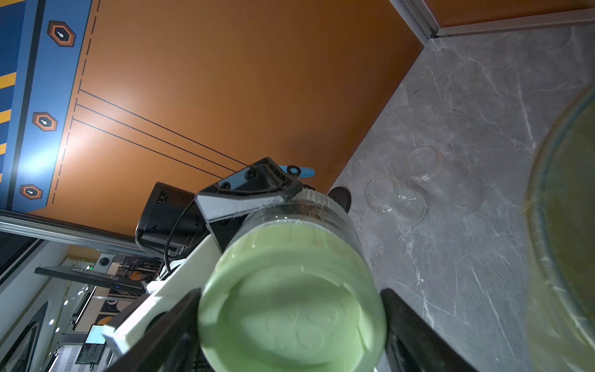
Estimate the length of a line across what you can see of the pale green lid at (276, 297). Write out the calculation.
Real span ≈ 6.8 cm
Edge pixels: (202, 297), (379, 297)
Span in the image = 379 - 202 = 177 px
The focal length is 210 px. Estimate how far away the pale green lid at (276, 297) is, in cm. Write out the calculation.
Depth = focal length * real span / span in the image = 210 * 6.8 / 177 = 8.1 cm
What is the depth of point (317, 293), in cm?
8.5
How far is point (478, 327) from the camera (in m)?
0.342
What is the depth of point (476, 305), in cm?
35.2
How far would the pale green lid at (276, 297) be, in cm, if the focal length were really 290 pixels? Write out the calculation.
Depth = focal length * real span / span in the image = 290 * 6.8 / 177 = 11.1 cm
